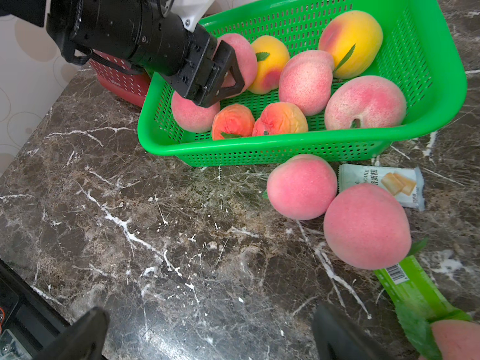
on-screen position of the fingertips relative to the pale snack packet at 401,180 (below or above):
below
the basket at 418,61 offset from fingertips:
232 mm to the right; 102 mm up; 221 mm forward
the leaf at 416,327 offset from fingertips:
182 mm to the right; 100 mm down; 62 mm forward
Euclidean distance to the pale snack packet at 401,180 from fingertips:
287 mm
